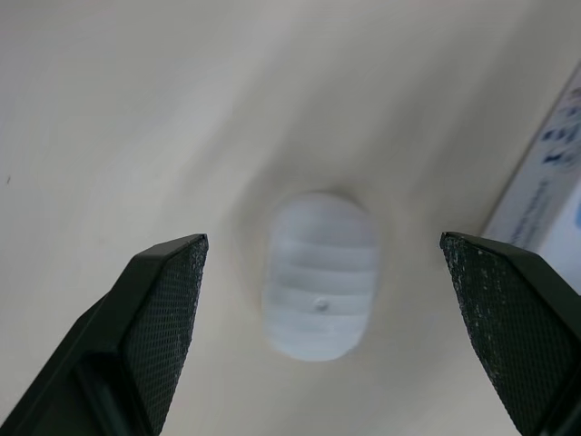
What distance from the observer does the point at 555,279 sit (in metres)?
0.07

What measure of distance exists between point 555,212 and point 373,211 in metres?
0.06

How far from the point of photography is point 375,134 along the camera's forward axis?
13.5cm

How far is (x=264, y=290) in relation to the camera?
13.3 cm

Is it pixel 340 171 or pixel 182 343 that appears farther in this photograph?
pixel 340 171

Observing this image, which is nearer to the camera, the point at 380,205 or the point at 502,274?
the point at 502,274

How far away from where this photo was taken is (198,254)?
96 mm

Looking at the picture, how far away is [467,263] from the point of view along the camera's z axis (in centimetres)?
8.9

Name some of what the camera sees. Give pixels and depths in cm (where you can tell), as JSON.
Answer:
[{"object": "white oval lid", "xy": [320, 275], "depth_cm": 13.2}, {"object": "soap pack", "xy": [556, 177]}]

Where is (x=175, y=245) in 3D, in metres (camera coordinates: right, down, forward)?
(-0.028, 0.006, 0.085)

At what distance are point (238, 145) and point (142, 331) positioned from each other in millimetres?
89

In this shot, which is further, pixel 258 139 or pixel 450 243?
pixel 258 139

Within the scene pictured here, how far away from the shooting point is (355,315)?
0.424 ft

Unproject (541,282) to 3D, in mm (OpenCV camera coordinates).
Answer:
(47, 12, 67)

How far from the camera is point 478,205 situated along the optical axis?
13.7cm

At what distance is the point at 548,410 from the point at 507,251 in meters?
0.03

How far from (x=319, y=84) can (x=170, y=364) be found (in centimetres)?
10.6

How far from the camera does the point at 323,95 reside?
0.13 m
